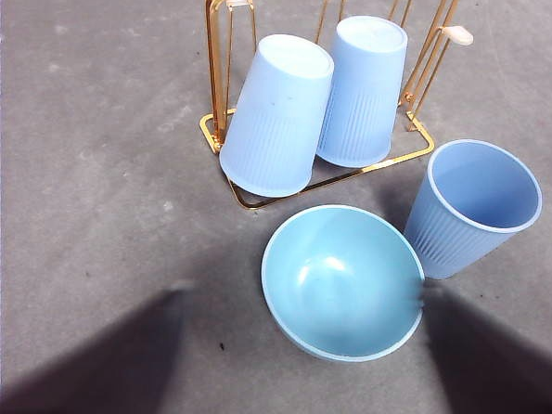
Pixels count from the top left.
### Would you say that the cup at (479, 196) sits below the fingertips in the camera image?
No

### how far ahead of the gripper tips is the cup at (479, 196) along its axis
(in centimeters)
Roughly 22.9 cm

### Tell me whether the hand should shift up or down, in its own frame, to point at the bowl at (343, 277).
Down

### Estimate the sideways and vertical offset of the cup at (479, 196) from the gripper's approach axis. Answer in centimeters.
14.7 cm to the right, then 5.8 cm down

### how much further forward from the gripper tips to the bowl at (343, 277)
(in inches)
Roughly 8.0 in

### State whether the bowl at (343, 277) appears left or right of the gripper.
Right

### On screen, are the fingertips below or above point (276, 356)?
Above

